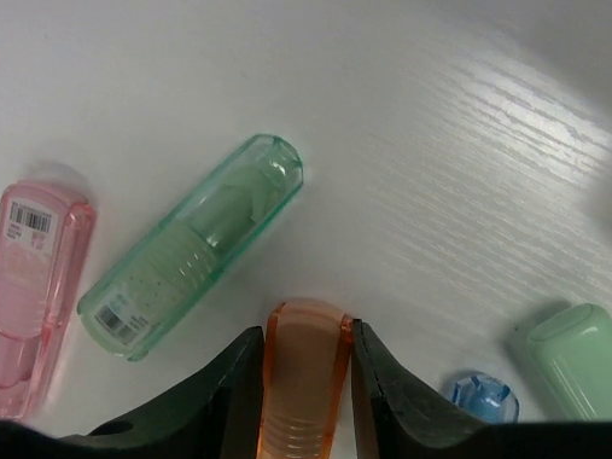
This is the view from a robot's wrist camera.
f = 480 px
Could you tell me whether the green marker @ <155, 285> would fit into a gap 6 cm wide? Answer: Yes
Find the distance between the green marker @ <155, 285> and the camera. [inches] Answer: 5.6 in, roughly.
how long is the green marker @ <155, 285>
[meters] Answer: Probably 0.084 m.
